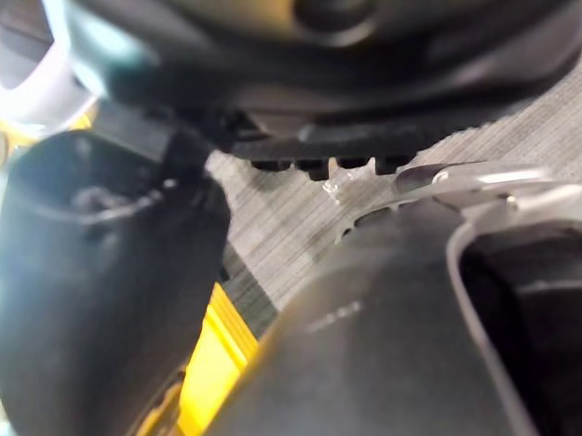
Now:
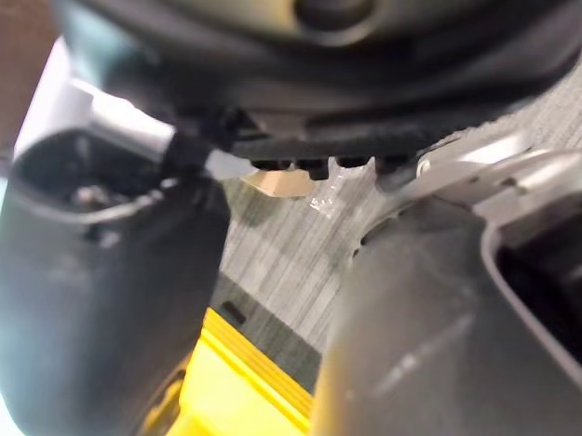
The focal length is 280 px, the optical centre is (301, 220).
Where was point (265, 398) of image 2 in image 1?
[230, 354]
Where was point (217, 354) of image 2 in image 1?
hidden
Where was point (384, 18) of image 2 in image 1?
moved
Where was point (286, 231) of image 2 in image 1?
[292, 205]
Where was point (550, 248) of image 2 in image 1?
moved
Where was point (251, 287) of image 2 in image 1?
[243, 250]
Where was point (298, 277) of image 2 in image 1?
[291, 252]
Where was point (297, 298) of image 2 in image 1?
[284, 272]
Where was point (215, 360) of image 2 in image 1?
hidden
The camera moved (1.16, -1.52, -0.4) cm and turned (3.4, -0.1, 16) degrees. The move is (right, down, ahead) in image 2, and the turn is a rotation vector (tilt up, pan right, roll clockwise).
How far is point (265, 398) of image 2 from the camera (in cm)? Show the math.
Same point in image 1: (230, 354)
Lens distortion: small
Without the rotation = (230, 354) rotated by (-3.4, 0.1, -16) degrees = (272, 390)
Parallax in y = 390 - 398 = -8 px, too small to triangulate
Depth: about 44.8 cm
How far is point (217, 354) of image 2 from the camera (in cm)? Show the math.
Same point in image 1: hidden, so can't triangulate
Depth: about 47.5 cm
